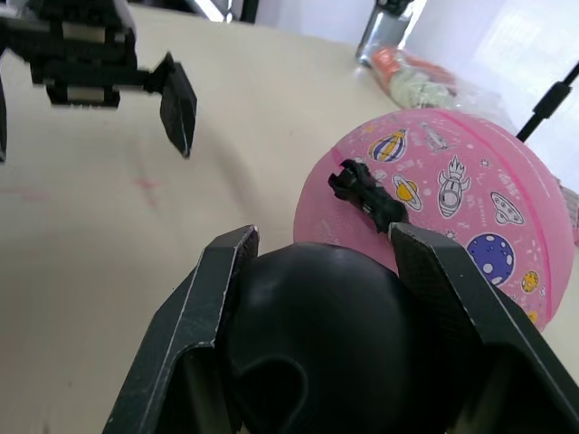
I'm checking: pixel (374,147) further than 440mm from the camera? (Y/N)
N
How far does pixel (187,279) lie from the point of view of this shot? Use mm. No need to be exact.
approximately 70mm
How far is pixel (379,45) from me, looking through this camera? Use mm. No need to be exact.
approximately 776mm
